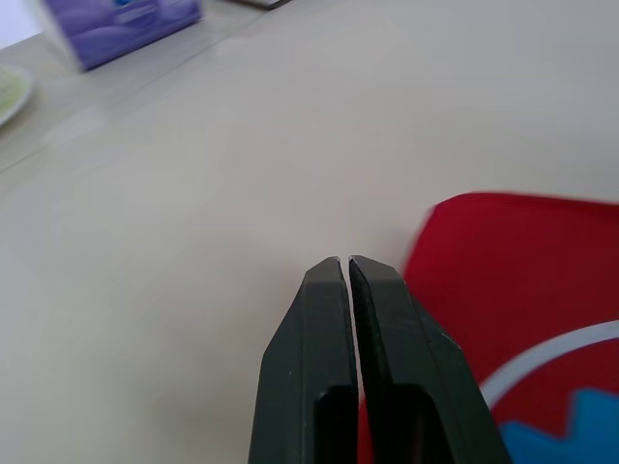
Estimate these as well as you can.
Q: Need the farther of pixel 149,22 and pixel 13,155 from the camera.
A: pixel 149,22
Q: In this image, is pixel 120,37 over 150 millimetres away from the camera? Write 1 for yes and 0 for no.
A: 1
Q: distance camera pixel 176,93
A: roughly 263 millimetres
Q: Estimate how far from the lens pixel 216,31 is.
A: roughly 329 millimetres
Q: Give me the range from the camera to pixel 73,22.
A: roughly 283 millimetres
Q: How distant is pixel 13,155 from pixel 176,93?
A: roughly 109 millimetres
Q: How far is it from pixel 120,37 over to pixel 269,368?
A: roughly 340 millimetres
